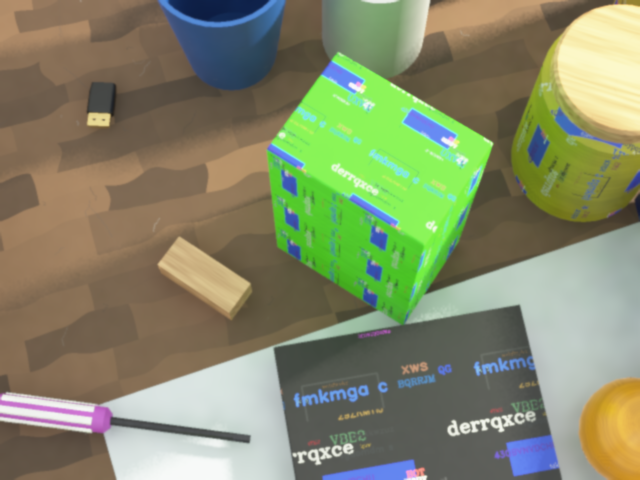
Input: Determine whether the box at (372,186) or the block at (205,278) is closer to the camera.
Output: the box
Input: What's the 3D distance the block at (205,278) to the screwdriver at (89,418)? (Unit: millimetres)
Output: 108 millimetres
Input: what's the real distance the box at (372,186) to the spot at (426,159)
(Unit: millimetres)
Output: 31 millimetres
Input: What's the as-the-crow-flies distance from the plug at (101,104) to the spot at (593,12)? (Unit: millimetres)
Output: 319 millimetres
Input: Estimate the camera's range to the screwdriver at (89,418). (Unit: millimetres)
Output: 680 millimetres
